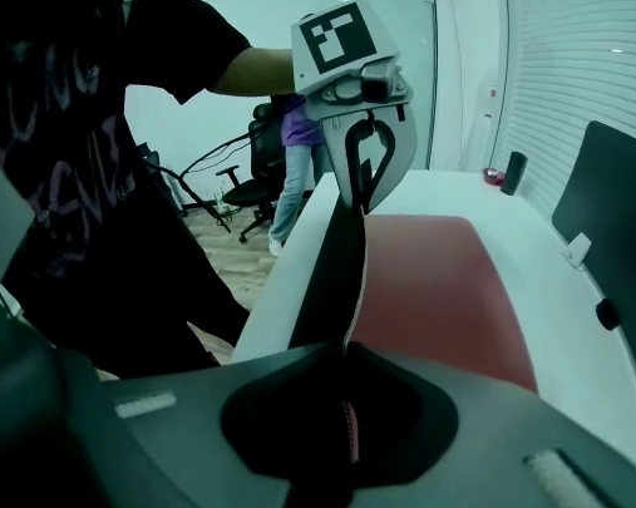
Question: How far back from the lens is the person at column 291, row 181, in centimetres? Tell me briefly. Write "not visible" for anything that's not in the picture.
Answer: Roughly 122.0 centimeters from the viewpoint.

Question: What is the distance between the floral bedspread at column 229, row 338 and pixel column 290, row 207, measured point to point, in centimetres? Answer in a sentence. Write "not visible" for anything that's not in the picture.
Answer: not visible

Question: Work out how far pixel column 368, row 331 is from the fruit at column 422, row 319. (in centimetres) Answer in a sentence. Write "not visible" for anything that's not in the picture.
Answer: not visible

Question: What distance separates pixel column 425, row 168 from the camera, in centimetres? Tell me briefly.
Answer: Maybe 141.3 centimeters.

